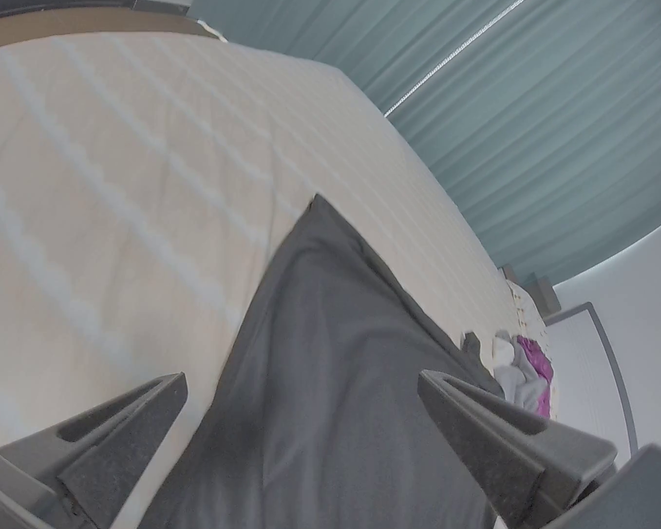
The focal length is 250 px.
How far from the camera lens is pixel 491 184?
53.68 inches

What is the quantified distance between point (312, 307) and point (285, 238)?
74mm

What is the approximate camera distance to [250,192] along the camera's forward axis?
25.8cm

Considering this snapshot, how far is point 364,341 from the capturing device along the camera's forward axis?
273mm

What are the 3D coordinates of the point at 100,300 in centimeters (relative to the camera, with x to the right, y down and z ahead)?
(-14.5, 2.5, 12.2)

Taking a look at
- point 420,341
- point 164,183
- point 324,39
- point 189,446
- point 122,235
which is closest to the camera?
point 189,446

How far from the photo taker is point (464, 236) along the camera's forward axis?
0.996 m

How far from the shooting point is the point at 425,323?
1.257 feet

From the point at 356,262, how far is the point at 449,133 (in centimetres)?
137.6

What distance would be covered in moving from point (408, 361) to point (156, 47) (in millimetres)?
589

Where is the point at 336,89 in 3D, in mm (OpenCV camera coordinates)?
(33, -602, 766)

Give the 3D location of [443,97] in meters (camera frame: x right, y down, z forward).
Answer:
(0.643, -0.902, 1.176)

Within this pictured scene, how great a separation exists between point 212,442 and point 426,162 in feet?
5.300

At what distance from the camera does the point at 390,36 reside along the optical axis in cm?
107.2

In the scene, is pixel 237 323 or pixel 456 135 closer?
pixel 237 323

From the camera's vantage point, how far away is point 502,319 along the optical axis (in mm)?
884

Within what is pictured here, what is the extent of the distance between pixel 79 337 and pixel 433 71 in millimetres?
1646

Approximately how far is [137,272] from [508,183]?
1.755m

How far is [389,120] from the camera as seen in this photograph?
1.343 m

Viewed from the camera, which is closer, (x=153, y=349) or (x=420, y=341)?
(x=153, y=349)

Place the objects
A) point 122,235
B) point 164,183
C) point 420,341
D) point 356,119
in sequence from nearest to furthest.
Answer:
1. point 122,235
2. point 164,183
3. point 420,341
4. point 356,119

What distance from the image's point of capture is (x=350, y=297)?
0.287 metres

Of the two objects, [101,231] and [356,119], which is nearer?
[101,231]
